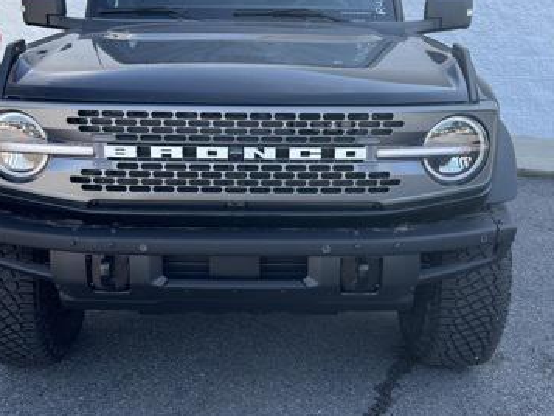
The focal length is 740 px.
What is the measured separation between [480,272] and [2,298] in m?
1.84

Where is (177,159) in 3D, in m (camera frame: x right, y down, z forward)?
(-0.33, -0.16, 2.42)

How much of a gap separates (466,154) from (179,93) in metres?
1.00

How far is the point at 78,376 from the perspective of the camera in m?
3.15

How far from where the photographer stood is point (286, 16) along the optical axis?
3.59 m

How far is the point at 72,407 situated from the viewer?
292 centimetres

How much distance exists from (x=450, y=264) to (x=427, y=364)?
29.3 inches

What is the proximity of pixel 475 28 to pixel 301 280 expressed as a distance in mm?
6913

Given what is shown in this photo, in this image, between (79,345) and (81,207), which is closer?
(81,207)

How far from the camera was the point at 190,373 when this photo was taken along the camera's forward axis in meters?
3.19

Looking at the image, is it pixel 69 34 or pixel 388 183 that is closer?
pixel 388 183

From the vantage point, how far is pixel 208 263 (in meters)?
2.46

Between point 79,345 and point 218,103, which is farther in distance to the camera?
point 79,345

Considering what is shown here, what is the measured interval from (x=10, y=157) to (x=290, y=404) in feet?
4.70

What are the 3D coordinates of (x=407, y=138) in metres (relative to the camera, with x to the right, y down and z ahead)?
(0.44, -0.23, 2.50)

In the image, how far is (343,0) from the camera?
12.3 ft

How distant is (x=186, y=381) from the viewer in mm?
3132

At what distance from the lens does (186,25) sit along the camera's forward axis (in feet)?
11.0

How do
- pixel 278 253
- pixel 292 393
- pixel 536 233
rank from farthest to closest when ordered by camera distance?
pixel 536 233 > pixel 292 393 > pixel 278 253

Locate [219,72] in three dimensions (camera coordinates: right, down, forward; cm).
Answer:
(-20, -46, 250)

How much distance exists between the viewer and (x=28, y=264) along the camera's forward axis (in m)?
2.58

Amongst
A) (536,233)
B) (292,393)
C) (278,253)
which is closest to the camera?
(278,253)

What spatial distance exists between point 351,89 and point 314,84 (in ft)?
0.41
